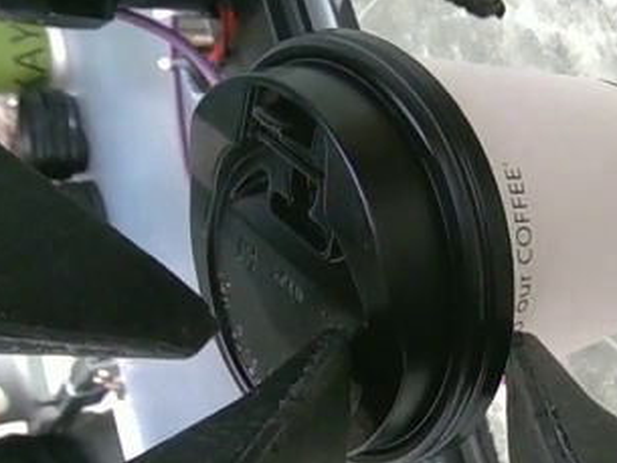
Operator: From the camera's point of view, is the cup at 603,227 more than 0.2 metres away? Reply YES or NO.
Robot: NO
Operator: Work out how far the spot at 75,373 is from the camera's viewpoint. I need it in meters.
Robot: 0.884
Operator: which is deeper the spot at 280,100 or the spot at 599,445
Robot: spot at 280,100
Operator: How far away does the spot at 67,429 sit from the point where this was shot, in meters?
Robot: 1.095
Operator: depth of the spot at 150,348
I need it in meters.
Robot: 0.157
